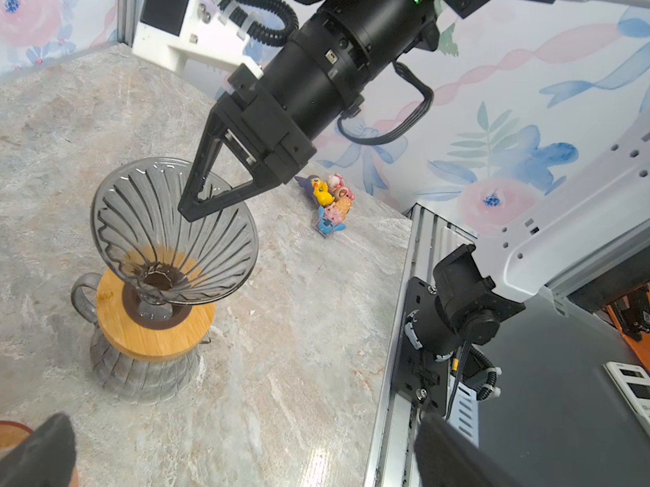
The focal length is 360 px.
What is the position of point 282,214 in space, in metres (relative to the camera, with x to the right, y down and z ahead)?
(-0.075, -0.045, 0.585)

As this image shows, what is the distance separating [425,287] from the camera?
625 mm

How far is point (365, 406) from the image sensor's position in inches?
17.76

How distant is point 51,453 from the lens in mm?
73

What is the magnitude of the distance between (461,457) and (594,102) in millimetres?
690

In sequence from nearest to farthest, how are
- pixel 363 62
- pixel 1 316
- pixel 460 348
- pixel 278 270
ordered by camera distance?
pixel 363 62
pixel 1 316
pixel 278 270
pixel 460 348

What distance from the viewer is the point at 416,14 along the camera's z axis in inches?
8.91

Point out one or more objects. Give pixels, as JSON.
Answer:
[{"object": "wooden ring", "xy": [134, 337]}, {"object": "grey ribbed glass dripper", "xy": [173, 227]}, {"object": "grey glass carafe", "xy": [142, 375]}]

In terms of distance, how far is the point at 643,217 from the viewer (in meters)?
0.372

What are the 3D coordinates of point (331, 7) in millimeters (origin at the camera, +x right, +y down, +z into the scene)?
(2, -136, 219)

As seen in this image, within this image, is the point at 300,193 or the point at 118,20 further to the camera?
the point at 118,20

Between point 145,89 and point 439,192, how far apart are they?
2.004 feet

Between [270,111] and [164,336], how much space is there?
18.5cm

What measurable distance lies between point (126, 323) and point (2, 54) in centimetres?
57.1

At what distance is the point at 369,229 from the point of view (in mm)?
666

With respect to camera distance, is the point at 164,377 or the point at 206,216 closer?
the point at 206,216

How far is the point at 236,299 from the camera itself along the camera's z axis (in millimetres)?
449

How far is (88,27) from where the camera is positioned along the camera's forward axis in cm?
62.5
